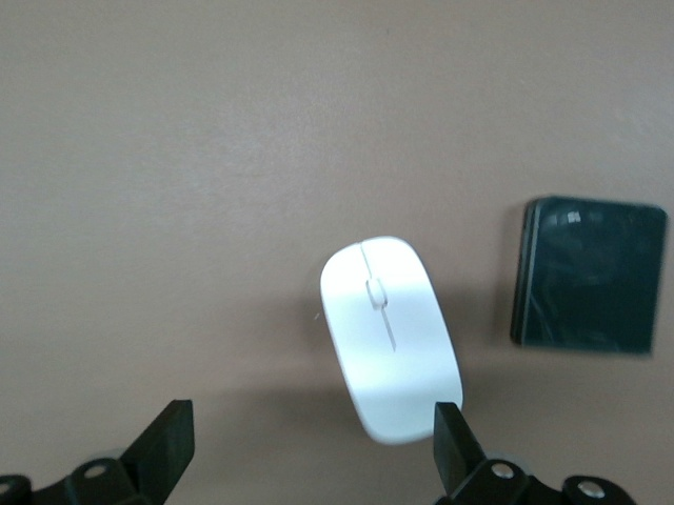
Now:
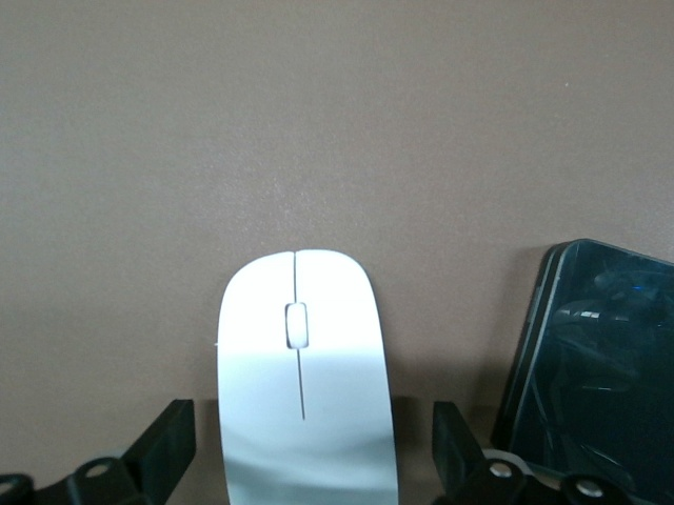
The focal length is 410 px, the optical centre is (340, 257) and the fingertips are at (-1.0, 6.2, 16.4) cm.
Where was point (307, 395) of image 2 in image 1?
[393, 335]
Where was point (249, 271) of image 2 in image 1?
[334, 264]
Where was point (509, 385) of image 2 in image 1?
[516, 300]
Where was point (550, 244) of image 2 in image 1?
[527, 200]
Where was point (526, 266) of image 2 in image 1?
[513, 218]
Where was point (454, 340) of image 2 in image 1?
[475, 278]
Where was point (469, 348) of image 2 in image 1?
[485, 281]
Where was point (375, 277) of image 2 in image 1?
[415, 247]
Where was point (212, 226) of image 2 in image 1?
[293, 237]
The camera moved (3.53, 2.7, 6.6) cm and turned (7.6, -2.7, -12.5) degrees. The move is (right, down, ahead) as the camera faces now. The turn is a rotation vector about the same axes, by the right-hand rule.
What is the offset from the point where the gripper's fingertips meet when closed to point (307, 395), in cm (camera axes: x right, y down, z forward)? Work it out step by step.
Match in image 1: (393, 335)
Lens distortion: small
Corrected for the turn = (393, 335) rotated by (-7.6, 2.7, 12.5) degrees = (390, 406)
Disparity in x = 390 − 307 = 83 px
Pixels from centre = 390 − 340 = 50 px
Depth = (focal length × move right − pixels from centre × move ahead) ÷ disparity = (410 × 3.53 − 50 × 6.6) ÷ 83 = (1447.3 − 330) ÷ 83 = 1117.3 ÷ 83 = 13.5 cm
Right of the camera = (x − centre x) × depth ÷ focal length = (307 − 340) × 13.5 ÷ 410 = -1.1 cm
Down from the camera = (y − centre y) × depth ÷ focal length = (395 − 257) × 13.5 ÷ 410 = 4.5 cm
From the fingertips = (right, down, depth) − fingertips = (-1.1, 4.5, 13.5) − (-1.0, 6.2, 16.4) = (-0.1, -1.7, -2.9) cm
If I closed now, would that point be between the fingertips? no
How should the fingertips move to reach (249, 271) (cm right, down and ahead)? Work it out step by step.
Match in image 1: (334, 264)
Lens distortion: small
Corrected for the turn = (334, 264) rotated by (-7.6, 2.7, 12.5) degrees = (346, 319)
Disparity in x = 346 − 249 = 97 px
Pixels from centre = 346 − 340 = 6 px
Depth = (focal length × move right − pixels from centre × move ahead) ÷ disparity = (410 × 3.53 − 6 × 6.6) ÷ 97 = (1447.3 − 39.6) ÷ 97 = 1407.7 ÷ 97 = 14.5 cm
Right of the camera = (x − centre x) × depth ÷ focal length = (249 − 340) × 14.5 ÷ 410 = -3.2 cm
Down from the camera = (y − centre y) × depth ÷ focal length = (271 − 257) × 14.5 ÷ 410 = 0.5 cm
From the fingertips = (right, down, depth) − fingertips = (-3.2, 0.5, 14.5) − (-1.0, 6.2, 16.4) = (-2.2, -5.7, -1.9) cm
If I closed now, would that point be between the fingertips? no
